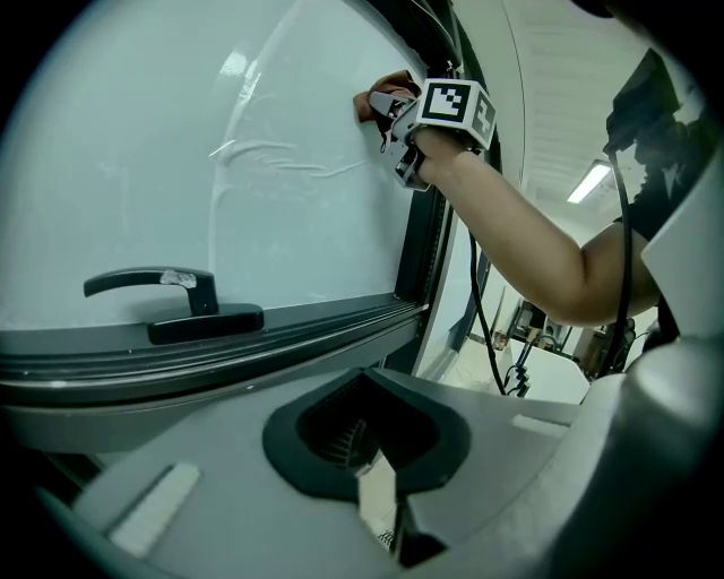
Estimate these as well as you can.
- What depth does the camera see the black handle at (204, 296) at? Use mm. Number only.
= 121
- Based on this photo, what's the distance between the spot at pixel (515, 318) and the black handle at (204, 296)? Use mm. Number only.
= 3520
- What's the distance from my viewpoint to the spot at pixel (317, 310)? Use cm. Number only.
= 25.2
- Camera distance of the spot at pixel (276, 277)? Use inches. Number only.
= 8.6
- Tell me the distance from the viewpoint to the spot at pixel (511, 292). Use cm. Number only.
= 224.2
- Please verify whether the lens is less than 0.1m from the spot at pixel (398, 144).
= No
